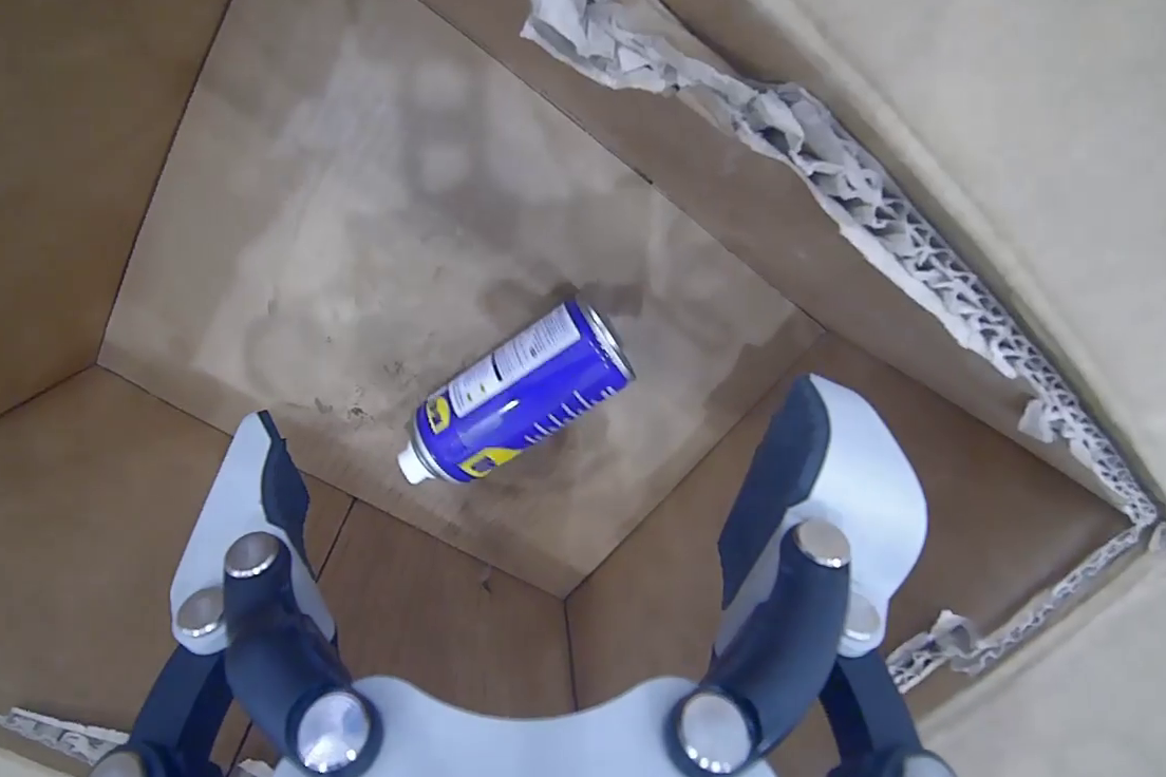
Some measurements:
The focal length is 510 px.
required jaw opening for the blue spray can located at [565, 362] - 0.045 m
the blue spray can located at [565, 362] span - 0.119 m
depth reading for the white cap located at [410, 463] - 0.243 m
